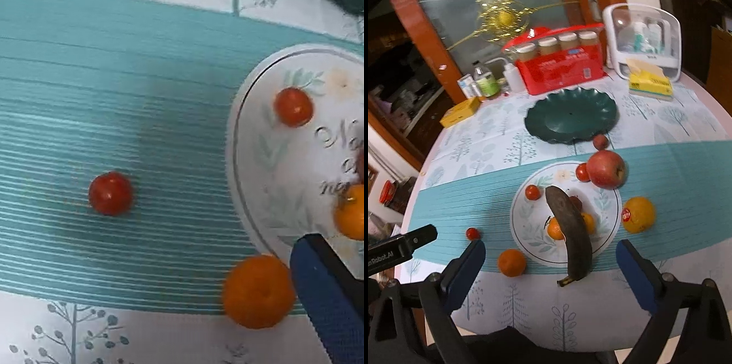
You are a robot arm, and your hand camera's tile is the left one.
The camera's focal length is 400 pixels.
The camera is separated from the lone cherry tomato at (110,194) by 23.2 cm.
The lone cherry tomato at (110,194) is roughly 2.6 cm across.
